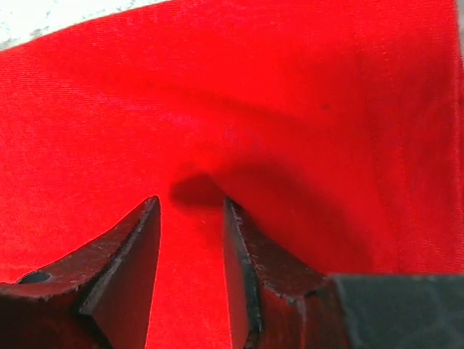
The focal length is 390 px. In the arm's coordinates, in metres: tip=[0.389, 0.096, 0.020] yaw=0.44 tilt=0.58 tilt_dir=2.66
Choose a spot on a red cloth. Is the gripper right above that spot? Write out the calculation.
Red cloth: at (297, 88)
Where the gripper would land: (195, 201)
Offset right in the picture ~ 0.036 m
Offset up in the picture ~ 0.047 m
Picture right, in the arm's axes = (cos(yaw), sin(yaw)) = (cos(0.44), sin(0.44)) = (0.905, 0.426)
Picture up, in the arm's axes = (-sin(yaw), cos(yaw)) = (-0.426, 0.905)
Move = offset right * picture right + offset up * picture up = 0.036 * (0.905, 0.426) + 0.047 * (-0.426, 0.905) = (0.013, 0.058) m
Goal = tip + move = (0.389, 0.096) + (0.013, 0.058) = (0.402, 0.154) m
Length of the move = sqrt(0.013**2 + 0.058**2) = 0.059 m
Lined up (within 0.02 m)? 0.059 >= 0.02, so no
